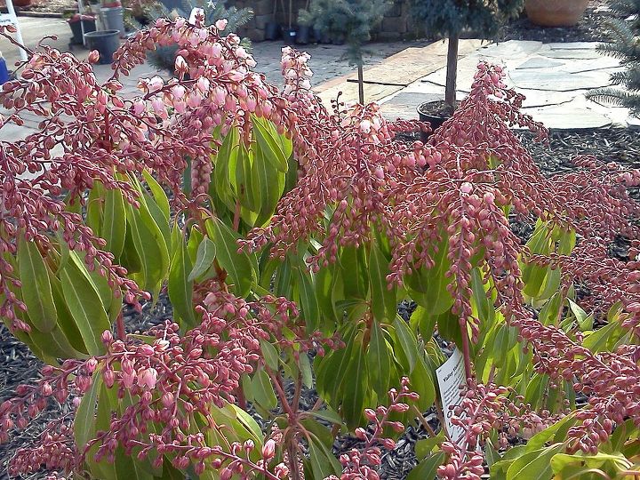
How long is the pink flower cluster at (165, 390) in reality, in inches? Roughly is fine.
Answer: 11 in
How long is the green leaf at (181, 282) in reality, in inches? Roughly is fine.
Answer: 4 in
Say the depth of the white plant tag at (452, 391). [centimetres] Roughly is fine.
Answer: 96 cm
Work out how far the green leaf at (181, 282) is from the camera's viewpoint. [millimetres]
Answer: 942 mm
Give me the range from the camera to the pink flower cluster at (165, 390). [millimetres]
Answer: 807 mm
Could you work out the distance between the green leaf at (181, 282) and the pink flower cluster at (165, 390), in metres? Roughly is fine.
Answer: 0.16 m
